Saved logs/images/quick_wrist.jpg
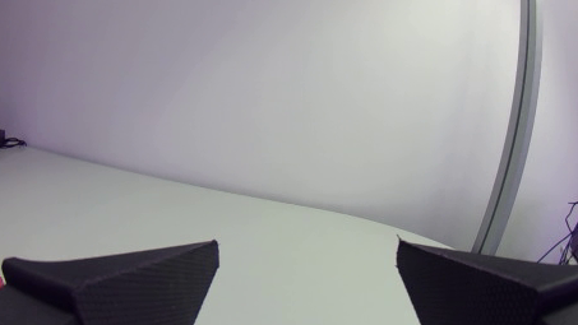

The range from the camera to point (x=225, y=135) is 77.2 centimeters.
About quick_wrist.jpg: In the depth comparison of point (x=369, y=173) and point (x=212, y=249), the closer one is point (x=212, y=249).
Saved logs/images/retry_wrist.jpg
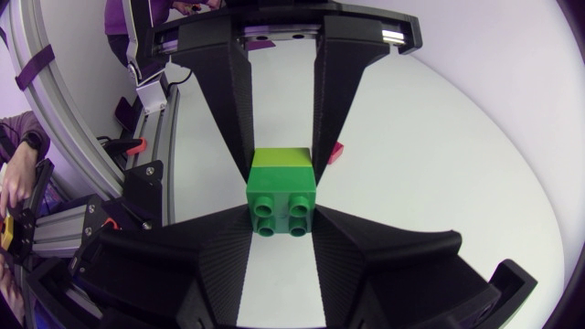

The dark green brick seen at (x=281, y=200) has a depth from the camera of 9.2 centimeters.
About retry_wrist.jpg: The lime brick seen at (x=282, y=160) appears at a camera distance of 11.0 centimeters.
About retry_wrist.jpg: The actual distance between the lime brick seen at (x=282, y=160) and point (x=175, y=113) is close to 38.7 centimeters.
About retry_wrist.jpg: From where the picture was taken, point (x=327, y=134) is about 9.7 centimeters away.
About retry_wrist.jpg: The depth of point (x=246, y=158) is 10.6 centimeters.
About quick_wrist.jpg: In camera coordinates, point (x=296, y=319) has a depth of 32.7 centimeters.
